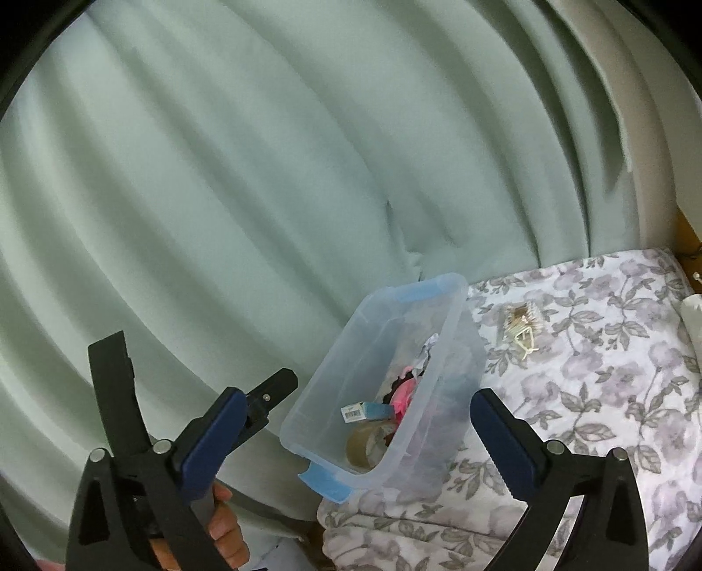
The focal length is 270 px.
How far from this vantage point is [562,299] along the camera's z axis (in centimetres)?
37.5

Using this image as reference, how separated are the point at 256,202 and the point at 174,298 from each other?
0.823 ft

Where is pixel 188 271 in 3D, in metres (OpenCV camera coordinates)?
(-0.279, -0.062, 0.384)

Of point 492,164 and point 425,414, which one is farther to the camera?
point 492,164

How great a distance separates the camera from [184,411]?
0.383m

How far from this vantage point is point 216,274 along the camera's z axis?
0.414 metres

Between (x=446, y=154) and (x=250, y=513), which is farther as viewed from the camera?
(x=250, y=513)

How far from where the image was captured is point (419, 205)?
0.467m

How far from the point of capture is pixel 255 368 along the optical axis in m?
0.437

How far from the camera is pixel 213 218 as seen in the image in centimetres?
39.6

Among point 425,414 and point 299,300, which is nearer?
point 425,414

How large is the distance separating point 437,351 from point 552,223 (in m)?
0.325

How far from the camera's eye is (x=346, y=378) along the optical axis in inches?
17.13

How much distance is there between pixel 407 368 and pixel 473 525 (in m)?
0.310

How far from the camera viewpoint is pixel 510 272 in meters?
0.492

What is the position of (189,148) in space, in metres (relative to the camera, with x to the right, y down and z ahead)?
(-0.305, -0.293, 0.358)

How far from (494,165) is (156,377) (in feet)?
2.224
